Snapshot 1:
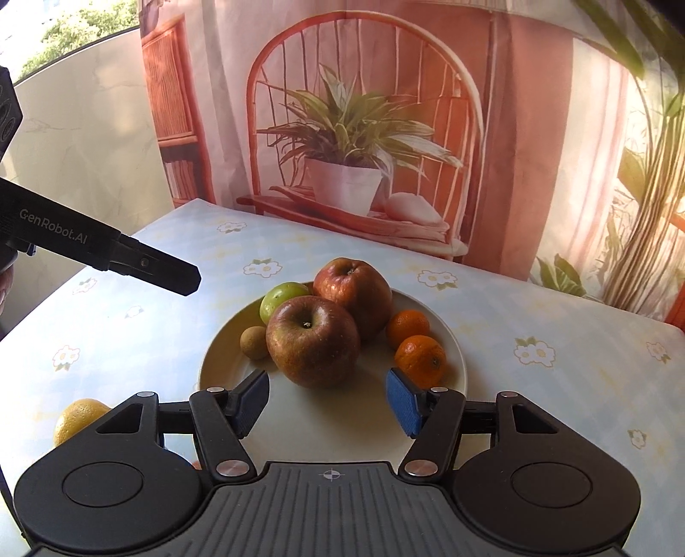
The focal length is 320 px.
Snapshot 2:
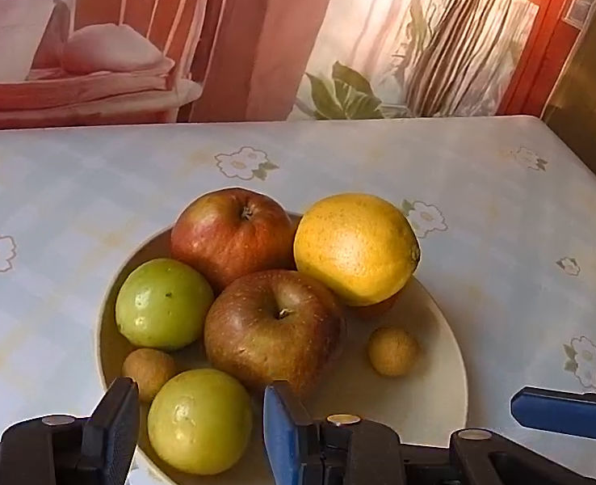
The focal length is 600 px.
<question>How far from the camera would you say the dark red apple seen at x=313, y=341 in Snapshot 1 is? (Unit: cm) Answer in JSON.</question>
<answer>{"estimate_cm": 20.1}</answer>
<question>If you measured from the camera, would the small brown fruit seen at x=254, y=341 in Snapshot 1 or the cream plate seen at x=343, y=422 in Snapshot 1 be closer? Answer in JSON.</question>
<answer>{"estimate": "cream plate"}</answer>
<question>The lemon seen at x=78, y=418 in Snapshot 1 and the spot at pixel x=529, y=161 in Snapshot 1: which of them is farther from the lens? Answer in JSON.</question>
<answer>{"estimate": "spot at pixel x=529, y=161 in Snapshot 1"}</answer>
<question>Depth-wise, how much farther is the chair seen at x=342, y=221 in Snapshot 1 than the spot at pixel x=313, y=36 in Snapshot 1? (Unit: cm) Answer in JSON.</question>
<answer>{"estimate_cm": 19.0}</answer>
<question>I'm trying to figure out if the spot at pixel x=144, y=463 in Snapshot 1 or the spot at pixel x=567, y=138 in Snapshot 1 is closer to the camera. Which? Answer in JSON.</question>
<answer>{"estimate": "spot at pixel x=144, y=463 in Snapshot 1"}</answer>
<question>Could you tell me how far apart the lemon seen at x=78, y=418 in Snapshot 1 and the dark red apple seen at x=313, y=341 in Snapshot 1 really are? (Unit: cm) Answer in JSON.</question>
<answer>{"estimate_cm": 17.4}</answer>
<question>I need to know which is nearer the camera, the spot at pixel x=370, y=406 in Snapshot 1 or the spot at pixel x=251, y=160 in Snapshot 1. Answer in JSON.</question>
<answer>{"estimate": "spot at pixel x=370, y=406 in Snapshot 1"}</answer>
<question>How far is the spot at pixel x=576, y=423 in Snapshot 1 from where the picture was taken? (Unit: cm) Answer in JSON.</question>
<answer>{"estimate_cm": 18.9}</answer>
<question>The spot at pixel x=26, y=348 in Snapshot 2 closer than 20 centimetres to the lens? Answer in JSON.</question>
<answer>{"estimate": false}</answer>
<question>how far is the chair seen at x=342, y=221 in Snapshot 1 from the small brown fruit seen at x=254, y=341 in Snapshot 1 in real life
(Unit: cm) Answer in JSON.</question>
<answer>{"estimate_cm": 35.2}</answer>
